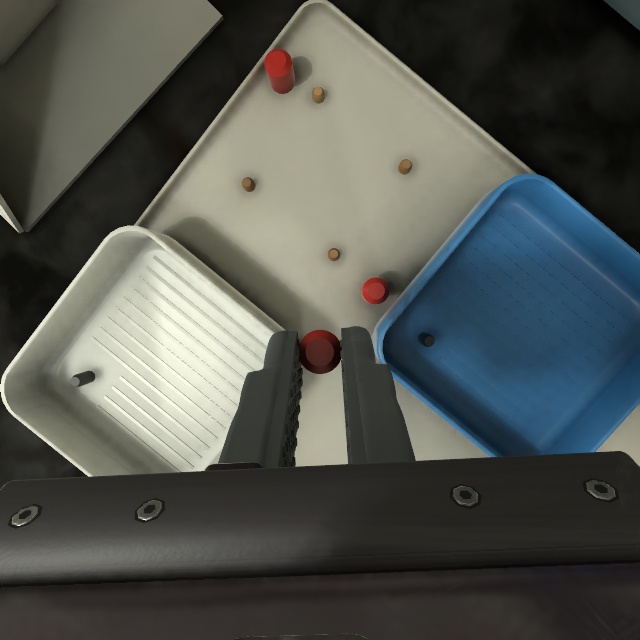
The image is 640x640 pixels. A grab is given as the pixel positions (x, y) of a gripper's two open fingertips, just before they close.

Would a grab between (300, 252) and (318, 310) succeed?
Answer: No

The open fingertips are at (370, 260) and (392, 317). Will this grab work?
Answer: Yes

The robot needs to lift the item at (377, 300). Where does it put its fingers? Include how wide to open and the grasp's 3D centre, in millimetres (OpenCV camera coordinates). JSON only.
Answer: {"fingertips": [[364, 262], [381, 320]], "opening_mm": 38, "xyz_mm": [34, -18, 268]}

